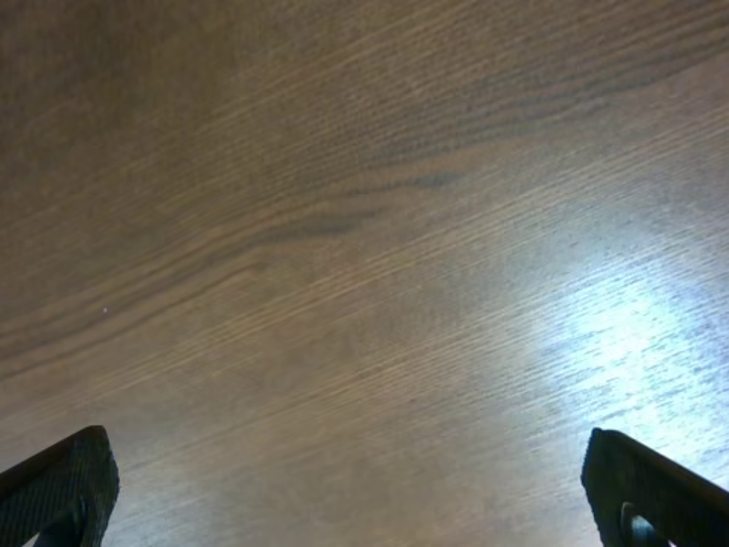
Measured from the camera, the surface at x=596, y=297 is 246 mm away.
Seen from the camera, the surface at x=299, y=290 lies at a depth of 242 mm.
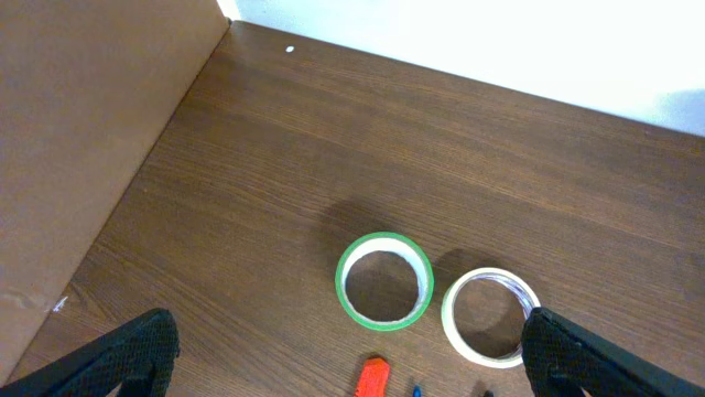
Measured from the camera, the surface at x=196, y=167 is 439 mm away.
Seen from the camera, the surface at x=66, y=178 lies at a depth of 358 mm.
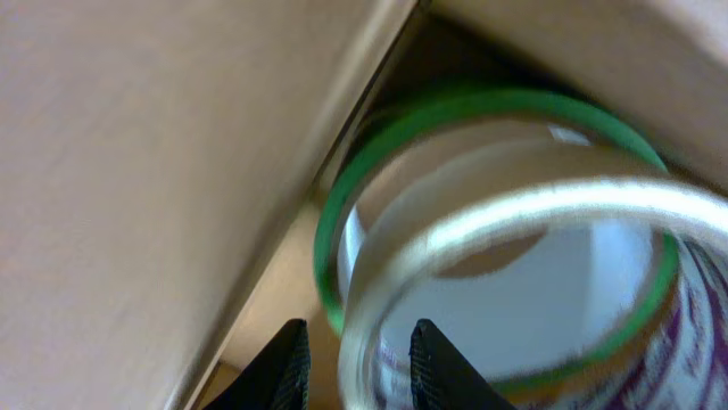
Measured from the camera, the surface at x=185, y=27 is 124 mm away.
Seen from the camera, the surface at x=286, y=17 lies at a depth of 121 mm.
